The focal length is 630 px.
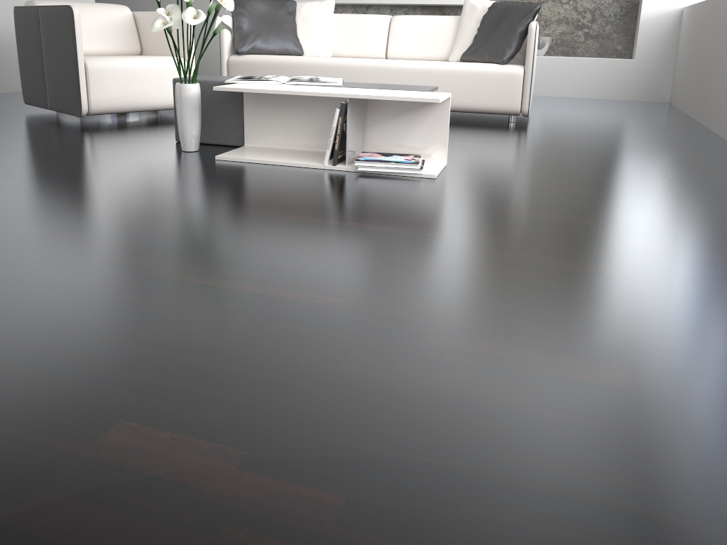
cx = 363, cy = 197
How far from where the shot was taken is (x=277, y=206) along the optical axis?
6.61ft

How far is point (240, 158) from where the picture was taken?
8.82 ft

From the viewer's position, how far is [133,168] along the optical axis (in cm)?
251

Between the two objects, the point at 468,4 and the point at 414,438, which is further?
the point at 468,4

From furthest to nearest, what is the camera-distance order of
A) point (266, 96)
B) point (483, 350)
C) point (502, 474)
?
point (266, 96)
point (483, 350)
point (502, 474)

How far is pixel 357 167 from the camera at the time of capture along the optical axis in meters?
2.56

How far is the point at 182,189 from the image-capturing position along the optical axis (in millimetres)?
2197

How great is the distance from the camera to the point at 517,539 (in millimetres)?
700

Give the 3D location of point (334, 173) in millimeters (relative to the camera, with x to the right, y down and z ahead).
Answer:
(-119, -97, 2520)

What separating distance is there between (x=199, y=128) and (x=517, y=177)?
1.44 meters

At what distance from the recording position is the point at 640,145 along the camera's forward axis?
11.3 ft

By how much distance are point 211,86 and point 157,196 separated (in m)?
1.05

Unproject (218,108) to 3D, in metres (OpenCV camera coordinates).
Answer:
(-0.70, -0.43, 3.02)

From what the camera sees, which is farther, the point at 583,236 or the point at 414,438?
the point at 583,236

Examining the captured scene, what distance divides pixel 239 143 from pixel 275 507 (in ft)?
7.97

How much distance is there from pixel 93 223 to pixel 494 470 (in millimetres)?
1385

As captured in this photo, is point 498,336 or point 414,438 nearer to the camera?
point 414,438

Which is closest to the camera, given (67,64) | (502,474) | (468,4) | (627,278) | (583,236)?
(502,474)

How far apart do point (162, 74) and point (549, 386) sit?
11.1 ft

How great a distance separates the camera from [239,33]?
4.59 m

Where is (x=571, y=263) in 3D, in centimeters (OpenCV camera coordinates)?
(52, 17, 157)

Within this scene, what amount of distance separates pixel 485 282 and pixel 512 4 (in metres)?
3.33

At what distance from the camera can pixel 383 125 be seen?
2771 mm
